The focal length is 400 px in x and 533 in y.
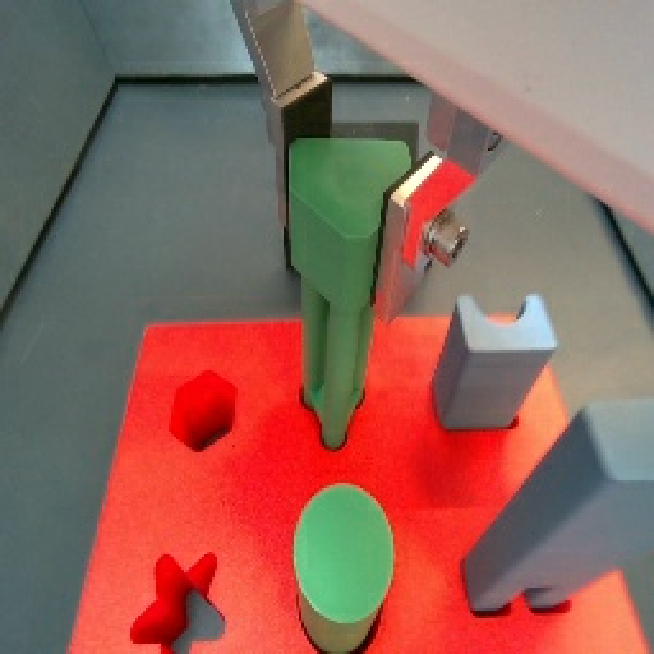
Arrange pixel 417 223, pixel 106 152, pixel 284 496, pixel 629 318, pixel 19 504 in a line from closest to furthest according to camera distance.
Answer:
pixel 417 223 → pixel 284 496 → pixel 19 504 → pixel 629 318 → pixel 106 152

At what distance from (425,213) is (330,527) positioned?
3.17 inches

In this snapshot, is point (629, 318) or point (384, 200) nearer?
point (384, 200)

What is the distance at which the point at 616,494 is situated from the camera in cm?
9.5

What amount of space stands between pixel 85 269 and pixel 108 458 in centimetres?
13.5

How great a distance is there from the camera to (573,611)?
166 millimetres

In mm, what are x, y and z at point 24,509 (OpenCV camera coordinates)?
(-172, 79, 230)

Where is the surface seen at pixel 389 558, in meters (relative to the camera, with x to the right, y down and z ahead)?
(0.022, 0.055, 0.127)

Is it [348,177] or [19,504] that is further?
[19,504]

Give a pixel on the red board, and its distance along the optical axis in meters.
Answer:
(243, 499), 0.186 meters

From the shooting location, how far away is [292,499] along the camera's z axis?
0.613 ft

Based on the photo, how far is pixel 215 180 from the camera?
378mm

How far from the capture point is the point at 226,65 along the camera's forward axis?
1.488 feet

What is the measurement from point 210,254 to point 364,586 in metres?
0.26

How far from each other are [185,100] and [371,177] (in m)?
0.38

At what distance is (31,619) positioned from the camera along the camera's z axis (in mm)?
205

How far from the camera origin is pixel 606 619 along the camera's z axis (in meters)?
0.17

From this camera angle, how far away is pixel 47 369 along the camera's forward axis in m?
0.28
